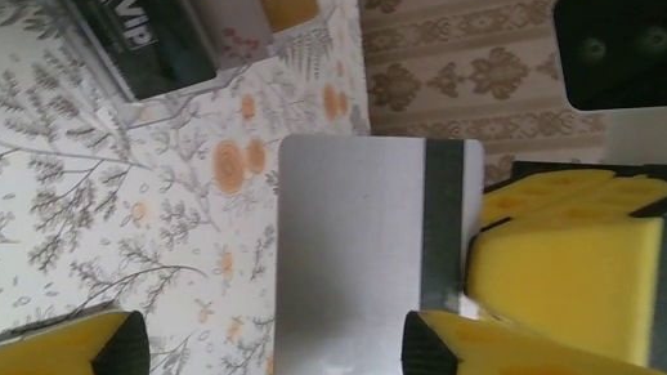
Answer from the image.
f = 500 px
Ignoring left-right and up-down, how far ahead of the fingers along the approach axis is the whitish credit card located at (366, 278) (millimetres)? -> 16 millimetres from the fingertips.
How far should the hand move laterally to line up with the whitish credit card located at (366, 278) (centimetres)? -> 1.9 centimetres to the right, approximately.
